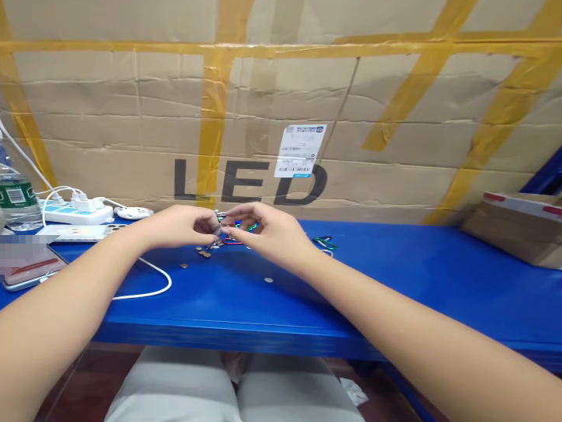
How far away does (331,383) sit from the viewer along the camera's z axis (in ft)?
1.488

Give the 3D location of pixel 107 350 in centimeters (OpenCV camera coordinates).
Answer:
(-59.5, 67.4, 67.2)

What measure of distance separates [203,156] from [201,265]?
317 mm

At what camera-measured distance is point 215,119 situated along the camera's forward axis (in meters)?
0.485

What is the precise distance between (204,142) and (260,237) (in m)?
0.329

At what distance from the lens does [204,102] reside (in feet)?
1.520

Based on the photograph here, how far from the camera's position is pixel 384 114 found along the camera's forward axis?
1.857 feet

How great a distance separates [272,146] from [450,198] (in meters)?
0.426

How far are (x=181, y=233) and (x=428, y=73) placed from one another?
52.7 centimetres

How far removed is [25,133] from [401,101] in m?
0.702

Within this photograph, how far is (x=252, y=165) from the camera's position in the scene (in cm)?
55.2

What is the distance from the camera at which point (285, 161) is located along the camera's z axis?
1.858 ft

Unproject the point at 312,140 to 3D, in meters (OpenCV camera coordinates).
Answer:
(0.050, -0.178, 0.556)

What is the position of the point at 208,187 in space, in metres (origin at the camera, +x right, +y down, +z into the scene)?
(-0.159, -0.074, 0.548)

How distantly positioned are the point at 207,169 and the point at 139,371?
53.6 cm

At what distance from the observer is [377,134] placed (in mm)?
582

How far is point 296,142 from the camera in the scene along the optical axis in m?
0.549

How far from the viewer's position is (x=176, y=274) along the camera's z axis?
0.974 ft
